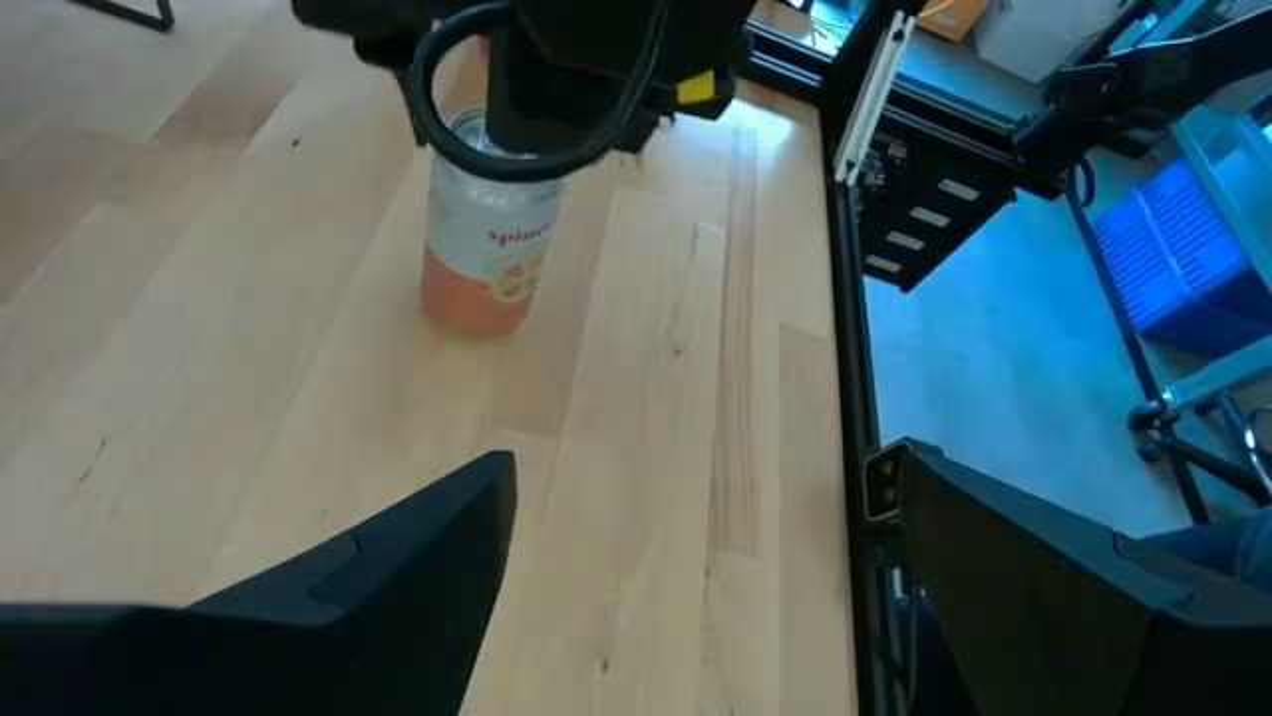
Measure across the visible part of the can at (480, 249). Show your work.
Actual size ≈ 6.2 cm
Endpoints: (425, 239), (542, 262)
Size in pixels = √((542 − 425)² + (262 − 239)²) = 119 px
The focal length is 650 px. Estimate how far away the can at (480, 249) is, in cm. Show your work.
Distance = focal length × actual size ÷ size in pixels = 650 × 6.2 ÷ 119 = 33.9 cm
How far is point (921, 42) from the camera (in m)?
3.000
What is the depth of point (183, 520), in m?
0.289
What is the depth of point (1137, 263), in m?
2.288
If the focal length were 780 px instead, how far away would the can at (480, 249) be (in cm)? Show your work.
Distance = focal length × actual size ÷ size in pixels = 780 × 6.2 ÷ 119 = 40.6 cm
